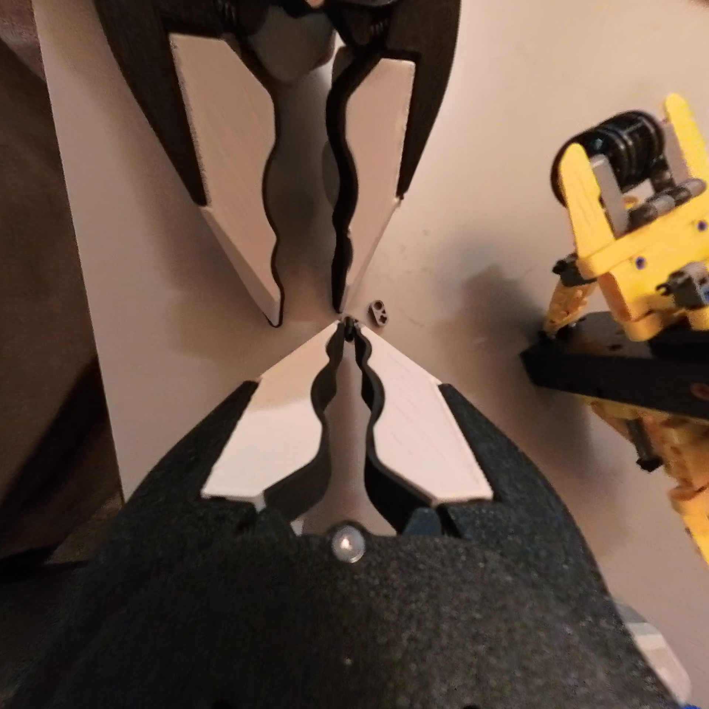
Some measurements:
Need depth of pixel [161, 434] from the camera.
0.166m
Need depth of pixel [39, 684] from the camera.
0.041m
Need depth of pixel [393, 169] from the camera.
0.116m
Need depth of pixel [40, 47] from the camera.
0.144m
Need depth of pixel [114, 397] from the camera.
0.162m
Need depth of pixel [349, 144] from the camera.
0.105m
